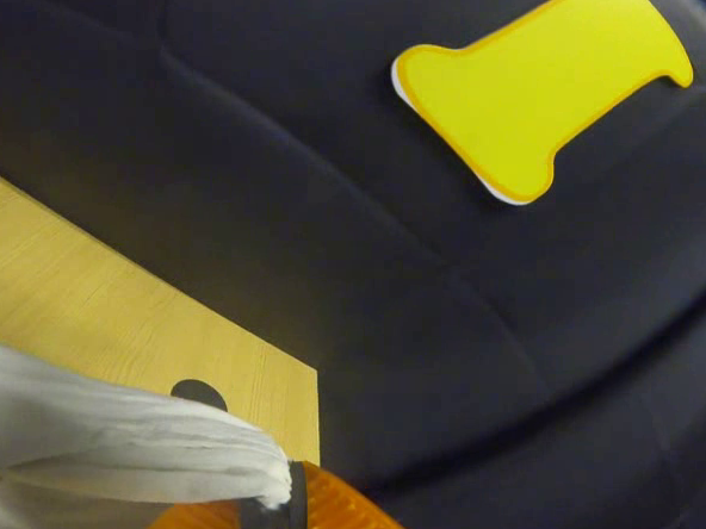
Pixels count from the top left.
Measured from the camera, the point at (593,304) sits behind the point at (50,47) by 16.2 centimetres.
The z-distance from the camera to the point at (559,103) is 23.0 centimetres.
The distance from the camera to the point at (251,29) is 20.6 centimetres.
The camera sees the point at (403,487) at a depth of 44.0 centimetres.
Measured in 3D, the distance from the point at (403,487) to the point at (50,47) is 69.0 centimetres.
